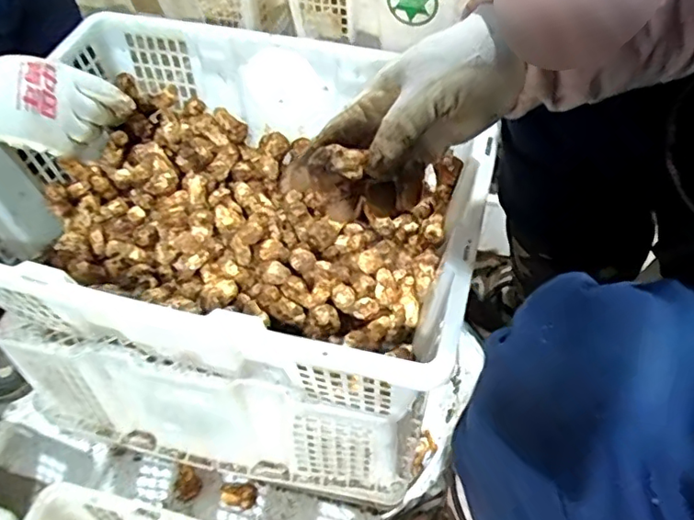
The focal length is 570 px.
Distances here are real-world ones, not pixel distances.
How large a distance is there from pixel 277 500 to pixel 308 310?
12.03 inches

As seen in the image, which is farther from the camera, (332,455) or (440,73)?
(332,455)

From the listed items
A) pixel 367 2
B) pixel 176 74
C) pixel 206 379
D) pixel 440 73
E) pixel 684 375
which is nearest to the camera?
pixel 684 375

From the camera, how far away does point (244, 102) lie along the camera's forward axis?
670mm

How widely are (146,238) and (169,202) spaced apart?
6.7 cm

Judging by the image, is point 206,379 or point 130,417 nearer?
point 206,379

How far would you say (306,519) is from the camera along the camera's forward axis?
68.8 centimetres

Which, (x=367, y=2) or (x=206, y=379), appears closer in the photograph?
(x=206, y=379)

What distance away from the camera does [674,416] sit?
0.734ft

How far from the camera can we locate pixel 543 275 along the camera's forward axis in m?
0.618

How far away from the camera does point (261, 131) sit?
0.692 m

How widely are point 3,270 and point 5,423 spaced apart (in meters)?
0.456

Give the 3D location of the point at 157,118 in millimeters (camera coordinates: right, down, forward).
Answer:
(-234, -176, 694)

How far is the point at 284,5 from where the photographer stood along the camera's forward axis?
1084 mm

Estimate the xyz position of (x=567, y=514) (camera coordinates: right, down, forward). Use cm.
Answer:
(9.8, 11.3, 25.3)

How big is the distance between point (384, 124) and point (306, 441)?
37.7cm

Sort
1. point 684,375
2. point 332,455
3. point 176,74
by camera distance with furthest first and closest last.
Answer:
point 176,74
point 332,455
point 684,375

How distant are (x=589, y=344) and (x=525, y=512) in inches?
4.10

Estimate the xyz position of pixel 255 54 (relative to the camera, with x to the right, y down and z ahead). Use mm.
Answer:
(-102, -228, 625)

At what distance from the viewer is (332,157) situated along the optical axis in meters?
0.356

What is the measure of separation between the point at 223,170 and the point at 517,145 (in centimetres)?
32.5

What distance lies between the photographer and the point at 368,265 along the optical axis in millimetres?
574

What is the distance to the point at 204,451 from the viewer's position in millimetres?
654
